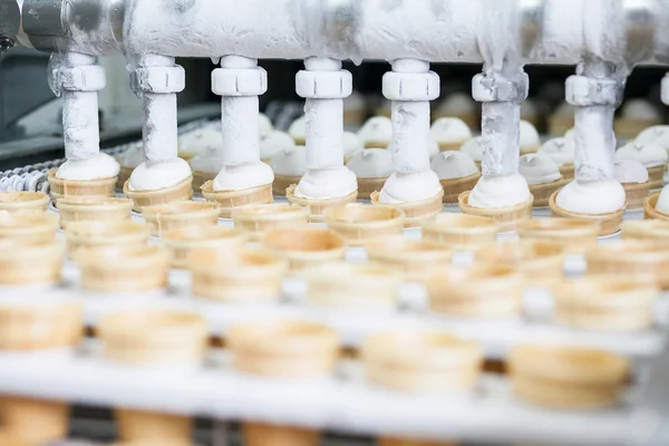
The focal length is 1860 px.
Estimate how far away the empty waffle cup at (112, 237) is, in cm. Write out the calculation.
Edge pixels: (66, 241), (148, 232)
Real size ≈ 4.5 cm
Size in pixels = √((148 − 66)² + (241 − 232)²) = 82 px
Distance = focal length × real size / size in pixels = 1860 × 4.5 / 82 = 102.1 cm
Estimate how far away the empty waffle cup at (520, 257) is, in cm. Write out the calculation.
Edge pixels: (474, 257), (563, 265)
Real size ≈ 4.6 cm
Size in pixels = √((563 − 474)² + (265 − 257)²) = 89 px
Distance = focal length × real size / size in pixels = 1860 × 4.6 / 89 = 96.1 cm
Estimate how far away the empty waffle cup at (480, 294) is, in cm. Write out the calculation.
Edge pixels: (425, 287), (523, 287)
Real size ≈ 4.7 cm
Size in pixels = 523 − 425 = 98 px
Distance = focal length × real size / size in pixels = 1860 × 4.7 / 98 = 89.2 cm
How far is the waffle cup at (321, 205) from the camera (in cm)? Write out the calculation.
Edge pixels: (285, 194), (356, 200)
Real size ≈ 4.4 cm
Size in pixels = √((356 − 285)² + (200 − 194)²) = 71 px
Distance = focal length × real size / size in pixels = 1860 × 4.4 / 71 = 115.3 cm
